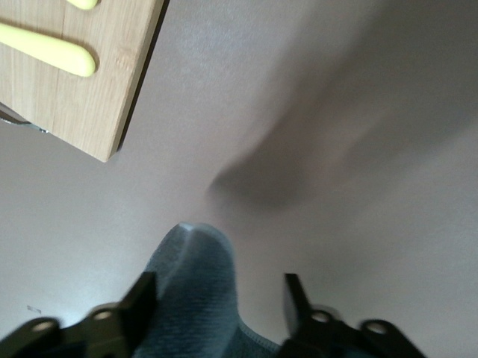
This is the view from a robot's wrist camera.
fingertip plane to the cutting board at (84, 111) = 8.8 centimetres
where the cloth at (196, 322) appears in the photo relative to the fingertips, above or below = below
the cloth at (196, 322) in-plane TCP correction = left by 1.1 centimetres, down by 0.7 centimetres
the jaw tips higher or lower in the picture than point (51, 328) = higher
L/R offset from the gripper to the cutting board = left by 11.8 centimetres
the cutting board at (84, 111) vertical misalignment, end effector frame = up by 10.7 centimetres
